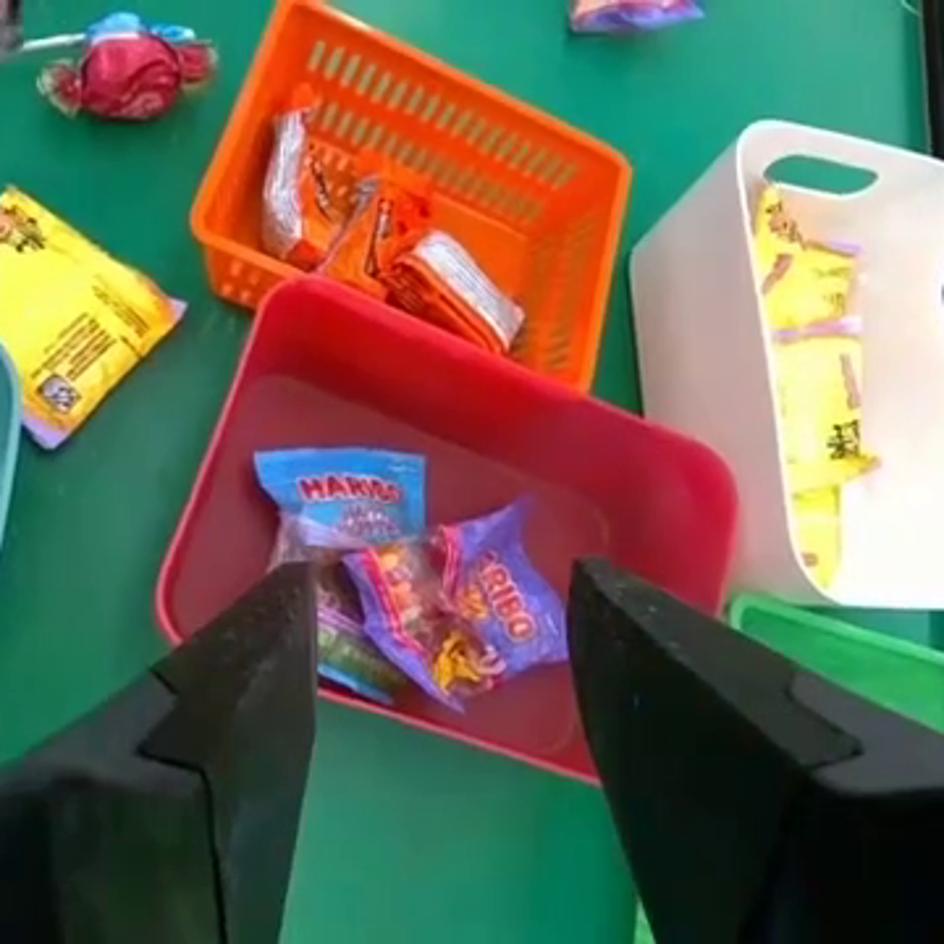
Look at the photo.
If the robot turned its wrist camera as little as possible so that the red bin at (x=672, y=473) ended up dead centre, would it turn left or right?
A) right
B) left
A
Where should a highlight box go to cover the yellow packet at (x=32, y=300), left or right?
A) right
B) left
B
